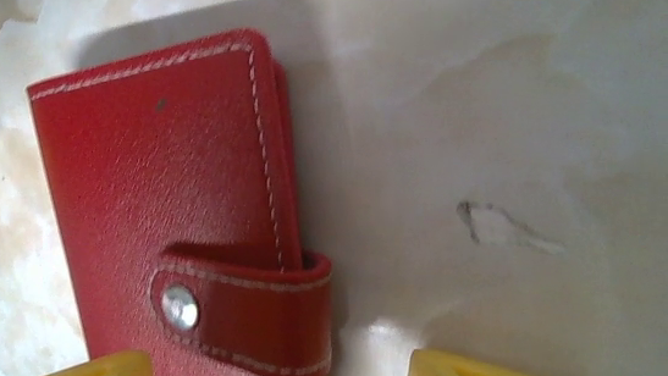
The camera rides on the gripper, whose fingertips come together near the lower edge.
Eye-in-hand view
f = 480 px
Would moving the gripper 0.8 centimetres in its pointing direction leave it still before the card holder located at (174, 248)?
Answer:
Yep.
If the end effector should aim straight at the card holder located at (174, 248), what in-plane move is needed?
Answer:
2.3 centimetres to the left and 1.7 centimetres up to line up with the card holder located at (174, 248).
